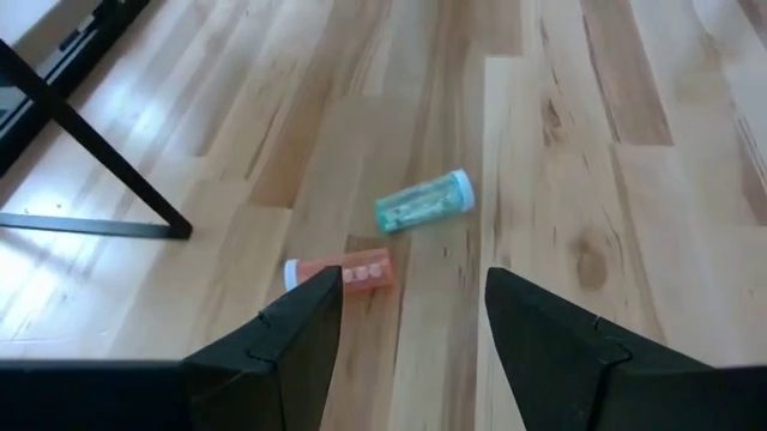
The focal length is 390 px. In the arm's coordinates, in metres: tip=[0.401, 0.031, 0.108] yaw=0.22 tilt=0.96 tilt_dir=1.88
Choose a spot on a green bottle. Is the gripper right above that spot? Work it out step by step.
Green bottle: pixel (422, 202)
Where the gripper would land: (434, 380)
Error right in the image ≈ 0.001 m
Error up in the image ≈ 0.103 m
Image right, in the arm's axes = (cos(yaw), sin(yaw)) = (cos(0.22), sin(0.22)) = (0.976, 0.218)
Image up, in the arm's axes = (-sin(yaw), cos(yaw)) = (-0.218, 0.976)
Move = error right × image right + error up × image up = 0.001 × (0.976, 0.218) + 0.103 × (-0.218, 0.976) = (-0.021, 0.101) m
Goal = tip + move = (0.401, 0.031) + (-0.021, 0.101) = (0.380, 0.132) m
Length of the move = √((-0.021)² + 0.101²) = 0.103 m
Lined up (within 0.02 m)? 0.103 ≥ 0.02, so no
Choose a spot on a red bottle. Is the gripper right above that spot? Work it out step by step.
Red bottle: pixel (368, 269)
Where the gripper would land: (434, 380)
Error right in the image ≈ -0.035 m
Error up in the image ≈ 0.060 m
Image right, in the arm's axes = (cos(yaw), sin(yaw)) = (cos(0.22), sin(0.22)) = (0.976, 0.218)
Image up, in the arm's axes = (-sin(yaw), cos(yaw)) = (-0.218, 0.976)
Move = error right × image right + error up × image up = -0.035 × (0.976, 0.218) + 0.060 × (-0.218, 0.976) = (-0.047, 0.051) m
Goal = tip + move = (0.401, 0.031) + (-0.047, 0.051) = (0.354, 0.082) m
Length of the move = √((-0.047)² + 0.051²) = 0.069 m
Lined up (within 0.02 m)? 0.069 ≥ 0.02, so no
